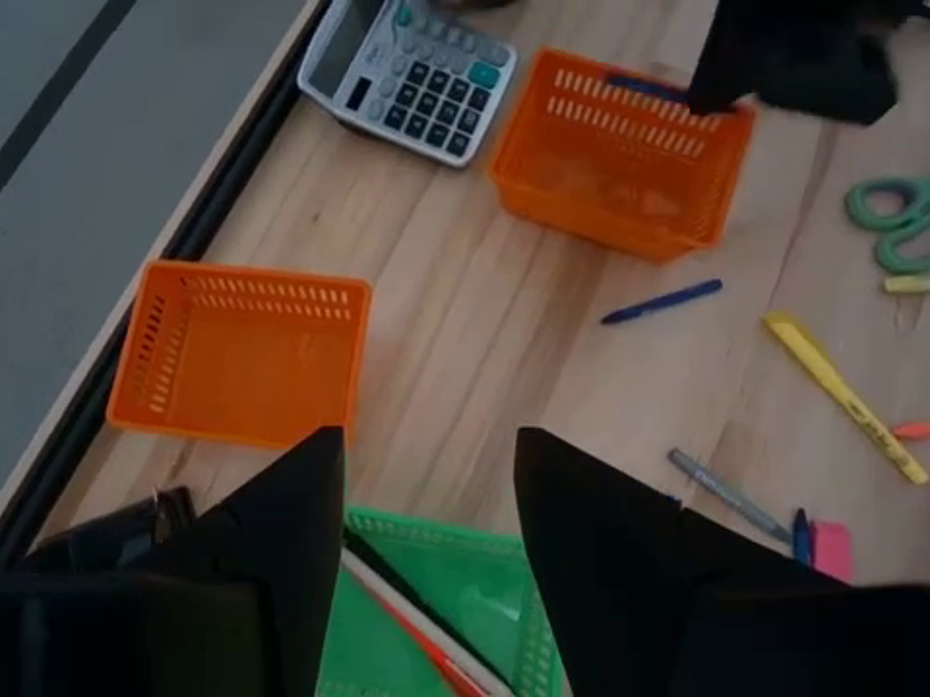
tip-to-pale white stick at (372, 581) offset	left 1.8 centimeters; down 20.5 centimeters; forward 21.5 centimeters
the yellow pencil at (781, 326) left/right from fingers	right 25.8 centimeters
Euclidean distance to the calculator from fingertips	44.3 centimeters
the yellow pencil at (781, 326) z-depth	42.1 centimeters
